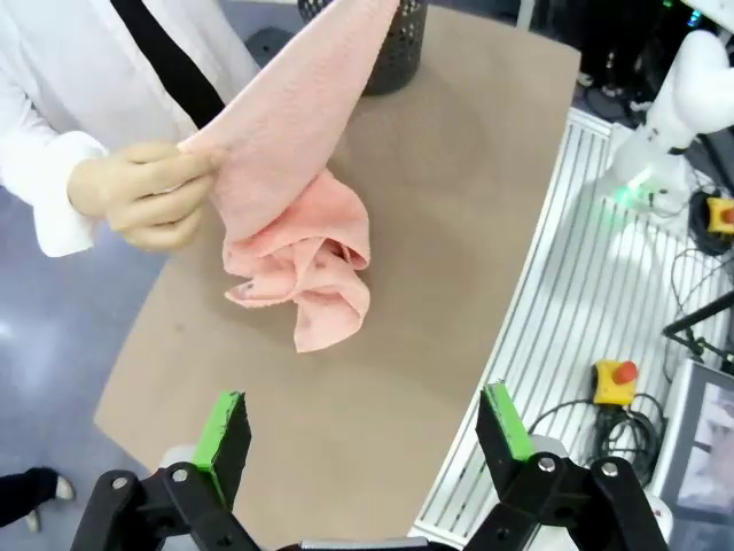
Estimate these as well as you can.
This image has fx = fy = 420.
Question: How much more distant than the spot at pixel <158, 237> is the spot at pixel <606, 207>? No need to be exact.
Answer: The spot at pixel <606, 207> is 19 in farther back.

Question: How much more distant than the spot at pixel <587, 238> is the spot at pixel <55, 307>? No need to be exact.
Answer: The spot at pixel <55, 307> is 37 in farther back.

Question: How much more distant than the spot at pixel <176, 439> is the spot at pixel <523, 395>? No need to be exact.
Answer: The spot at pixel <523, 395> is 4 in farther back.

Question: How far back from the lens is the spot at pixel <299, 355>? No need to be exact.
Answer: Estimated at 26 in.

